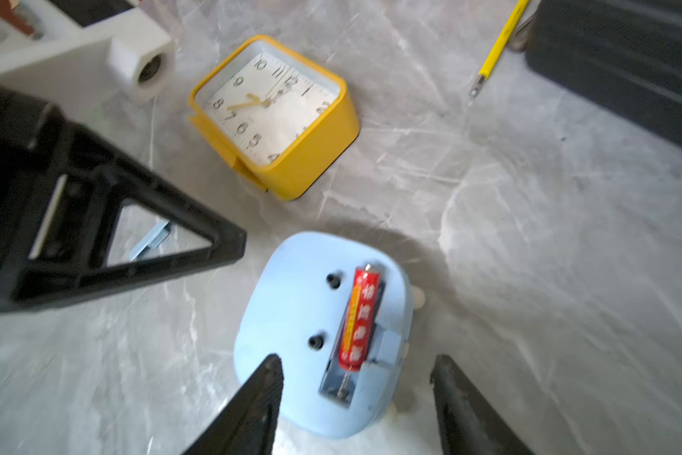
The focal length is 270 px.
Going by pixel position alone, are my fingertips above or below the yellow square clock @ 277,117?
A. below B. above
A

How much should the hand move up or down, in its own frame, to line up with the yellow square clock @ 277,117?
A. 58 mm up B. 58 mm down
A

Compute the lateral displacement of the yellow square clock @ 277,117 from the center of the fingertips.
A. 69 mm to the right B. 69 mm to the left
B

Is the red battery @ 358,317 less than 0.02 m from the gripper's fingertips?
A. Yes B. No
B

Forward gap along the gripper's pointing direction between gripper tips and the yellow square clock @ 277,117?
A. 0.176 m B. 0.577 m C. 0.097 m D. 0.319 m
A

